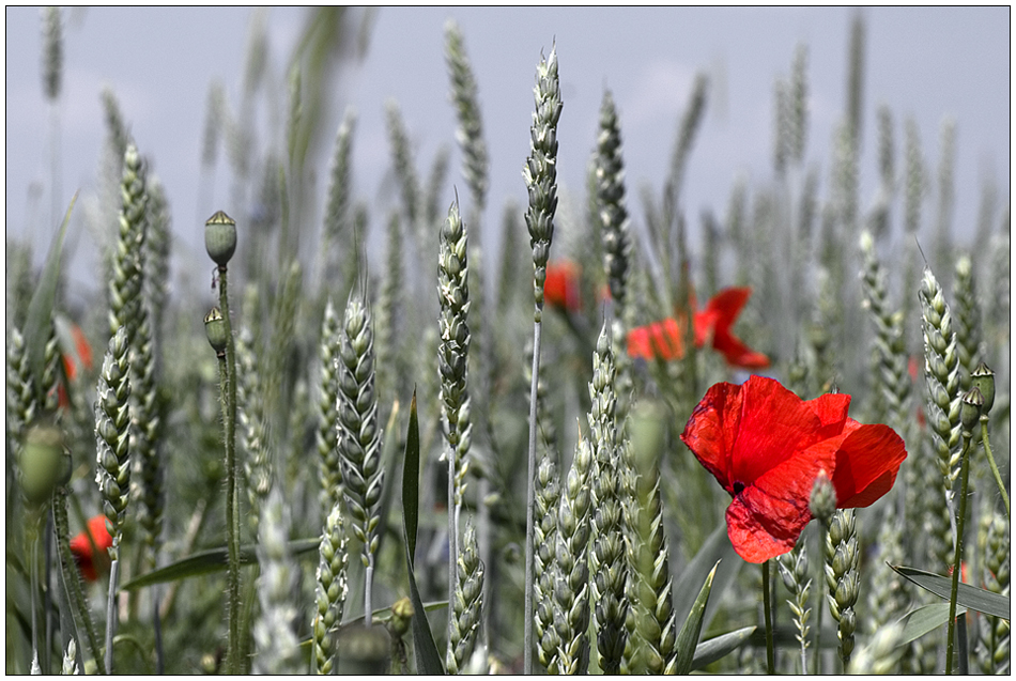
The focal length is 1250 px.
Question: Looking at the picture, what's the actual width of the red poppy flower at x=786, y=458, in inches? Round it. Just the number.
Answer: 3

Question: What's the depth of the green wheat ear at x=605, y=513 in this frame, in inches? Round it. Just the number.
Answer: 14

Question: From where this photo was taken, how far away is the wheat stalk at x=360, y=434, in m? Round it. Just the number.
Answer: 0.40

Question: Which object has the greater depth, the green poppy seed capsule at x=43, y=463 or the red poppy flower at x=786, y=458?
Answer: red poppy flower

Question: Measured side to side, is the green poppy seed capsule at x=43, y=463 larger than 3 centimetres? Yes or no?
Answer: no

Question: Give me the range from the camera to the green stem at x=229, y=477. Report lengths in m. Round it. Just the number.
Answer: 0.40

